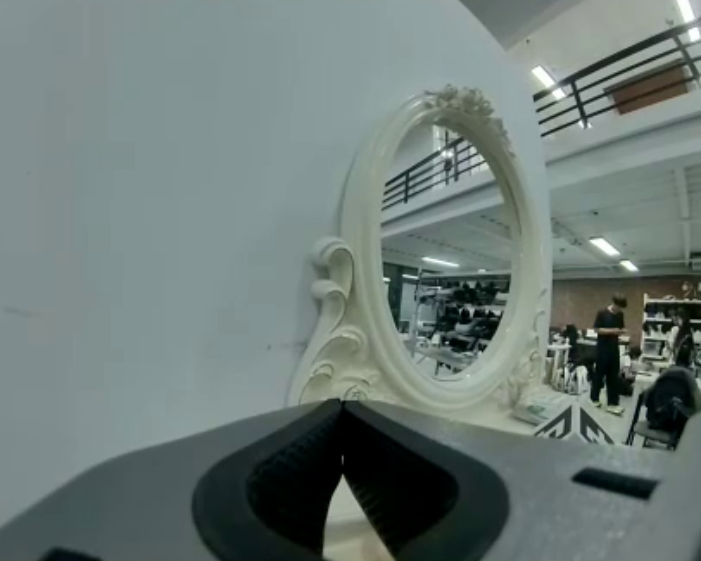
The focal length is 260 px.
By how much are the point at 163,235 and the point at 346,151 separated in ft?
1.035

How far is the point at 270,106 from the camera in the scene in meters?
0.360

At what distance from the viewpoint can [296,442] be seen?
75 mm

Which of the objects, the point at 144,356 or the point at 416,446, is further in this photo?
the point at 144,356

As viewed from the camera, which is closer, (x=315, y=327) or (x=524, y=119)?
(x=315, y=327)

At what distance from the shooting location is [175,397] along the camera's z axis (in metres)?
0.314

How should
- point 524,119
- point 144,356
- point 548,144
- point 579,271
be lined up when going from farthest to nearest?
point 579,271
point 548,144
point 524,119
point 144,356

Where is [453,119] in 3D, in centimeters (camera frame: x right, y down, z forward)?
(23.4, -36.0, 51.4)

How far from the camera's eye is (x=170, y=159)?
0.310 m

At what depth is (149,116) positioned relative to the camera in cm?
29.2

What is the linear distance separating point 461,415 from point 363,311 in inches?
13.36

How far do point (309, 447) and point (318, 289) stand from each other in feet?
0.998

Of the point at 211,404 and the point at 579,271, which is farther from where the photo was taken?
the point at 579,271

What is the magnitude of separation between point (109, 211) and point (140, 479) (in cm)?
39.7

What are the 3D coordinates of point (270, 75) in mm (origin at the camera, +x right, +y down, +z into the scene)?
(-131, -346, 356)

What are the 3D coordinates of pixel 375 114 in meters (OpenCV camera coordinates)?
(0.049, -0.304, 0.430)

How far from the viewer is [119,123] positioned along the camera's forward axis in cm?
27.4

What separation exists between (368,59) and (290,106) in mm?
212

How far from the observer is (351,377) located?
0.386m

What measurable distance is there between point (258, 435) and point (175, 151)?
40.8 cm

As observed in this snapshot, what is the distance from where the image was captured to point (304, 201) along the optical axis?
389 millimetres

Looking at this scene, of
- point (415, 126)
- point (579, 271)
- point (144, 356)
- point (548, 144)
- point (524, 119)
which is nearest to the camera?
point (144, 356)

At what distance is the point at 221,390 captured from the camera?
34.3 cm
